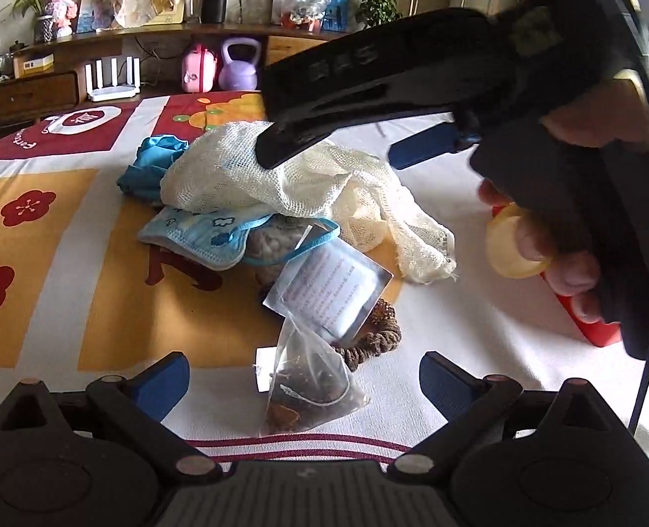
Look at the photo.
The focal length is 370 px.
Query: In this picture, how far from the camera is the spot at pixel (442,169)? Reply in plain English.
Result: The z-distance from the camera to the spot at pixel (442,169) is 42 cm.
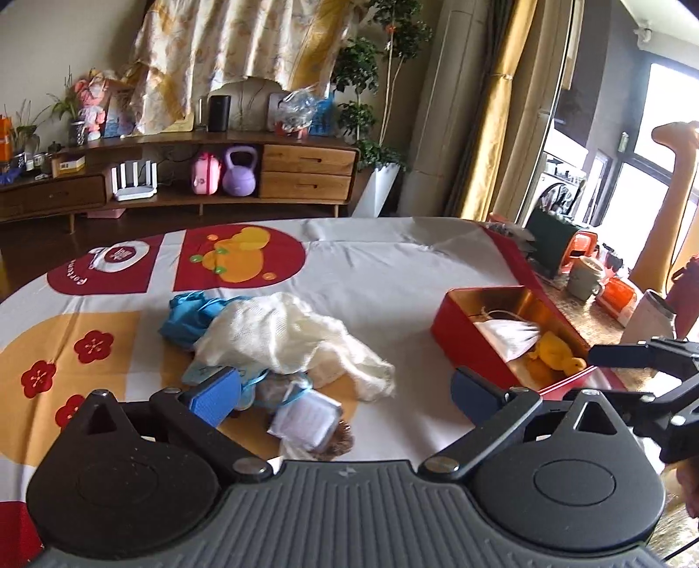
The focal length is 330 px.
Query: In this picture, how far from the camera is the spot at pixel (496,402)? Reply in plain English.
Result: The z-distance from the camera to the spot at pixel (496,402) is 9 cm.
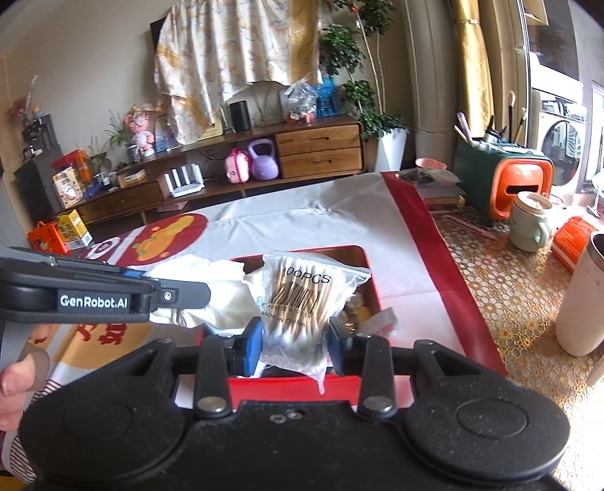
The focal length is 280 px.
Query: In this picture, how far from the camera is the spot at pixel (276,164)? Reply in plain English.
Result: The z-distance from the camera to the spot at pixel (276,164) is 172 cm.
